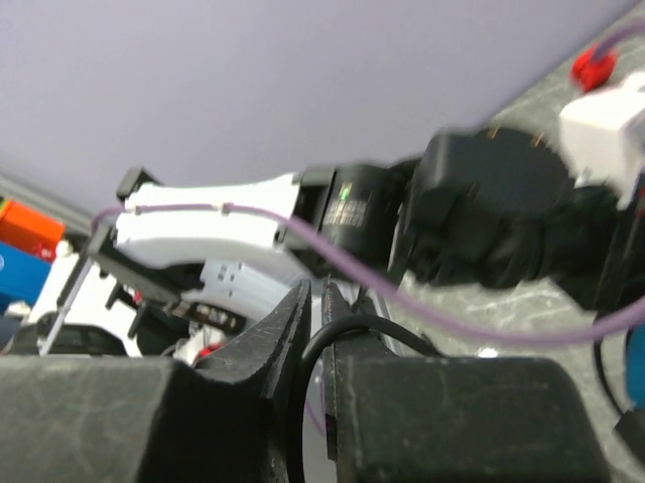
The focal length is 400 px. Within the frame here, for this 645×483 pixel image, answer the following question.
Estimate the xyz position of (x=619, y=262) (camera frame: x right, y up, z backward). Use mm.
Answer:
(181, -14, -246)

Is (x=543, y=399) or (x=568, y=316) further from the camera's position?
(x=568, y=316)

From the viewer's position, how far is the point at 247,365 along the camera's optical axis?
0.234 feet

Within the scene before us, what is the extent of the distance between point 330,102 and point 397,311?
1.210 ft

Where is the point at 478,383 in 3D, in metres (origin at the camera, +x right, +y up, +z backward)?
(0.012, -0.012, -0.032)

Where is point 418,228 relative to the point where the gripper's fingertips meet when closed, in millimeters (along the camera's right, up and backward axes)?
(56, 24, -78)

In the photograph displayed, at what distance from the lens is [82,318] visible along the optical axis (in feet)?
7.191

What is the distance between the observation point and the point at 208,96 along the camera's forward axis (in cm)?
61.8

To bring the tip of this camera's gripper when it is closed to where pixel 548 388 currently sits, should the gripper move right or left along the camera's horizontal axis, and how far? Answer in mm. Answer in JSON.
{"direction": "right", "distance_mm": 23}

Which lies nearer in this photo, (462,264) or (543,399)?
(543,399)

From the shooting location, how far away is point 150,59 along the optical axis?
0.566 meters

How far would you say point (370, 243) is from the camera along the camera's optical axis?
25.1cm

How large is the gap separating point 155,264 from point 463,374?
371 mm

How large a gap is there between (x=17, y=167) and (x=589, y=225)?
782 mm

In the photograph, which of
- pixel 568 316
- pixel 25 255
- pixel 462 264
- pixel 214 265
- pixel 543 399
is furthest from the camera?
pixel 25 255

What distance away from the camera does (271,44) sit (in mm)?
584

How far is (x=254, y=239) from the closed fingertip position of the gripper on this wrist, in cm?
14.2

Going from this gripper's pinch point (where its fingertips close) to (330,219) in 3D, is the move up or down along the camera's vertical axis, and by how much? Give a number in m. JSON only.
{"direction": "up", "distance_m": 0.031}

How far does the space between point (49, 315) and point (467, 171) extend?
3.162 feet

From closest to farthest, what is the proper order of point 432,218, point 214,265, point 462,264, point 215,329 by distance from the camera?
point 432,218
point 462,264
point 214,265
point 215,329

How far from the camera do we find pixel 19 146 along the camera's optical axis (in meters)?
0.616

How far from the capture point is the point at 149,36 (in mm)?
547

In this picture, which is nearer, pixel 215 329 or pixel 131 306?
pixel 215 329

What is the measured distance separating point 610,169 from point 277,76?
19.94 inches

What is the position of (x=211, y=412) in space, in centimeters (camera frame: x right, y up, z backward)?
(-1.5, -2.1, -4.9)

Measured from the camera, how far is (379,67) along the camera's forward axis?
2.091 ft

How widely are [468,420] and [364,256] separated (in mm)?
218
